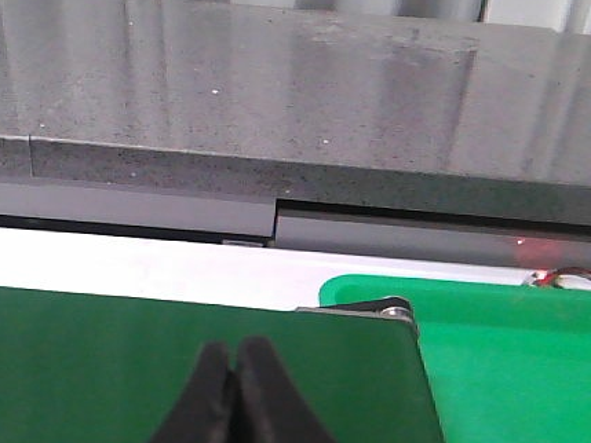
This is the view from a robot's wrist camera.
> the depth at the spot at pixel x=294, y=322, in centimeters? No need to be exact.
43 cm
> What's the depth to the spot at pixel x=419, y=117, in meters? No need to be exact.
0.72 m
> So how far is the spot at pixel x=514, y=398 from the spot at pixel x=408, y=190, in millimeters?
194 mm
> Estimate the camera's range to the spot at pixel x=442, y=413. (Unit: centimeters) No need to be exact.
48 cm
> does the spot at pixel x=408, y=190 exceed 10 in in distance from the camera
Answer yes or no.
yes
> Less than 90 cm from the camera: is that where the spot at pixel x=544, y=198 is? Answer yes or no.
yes
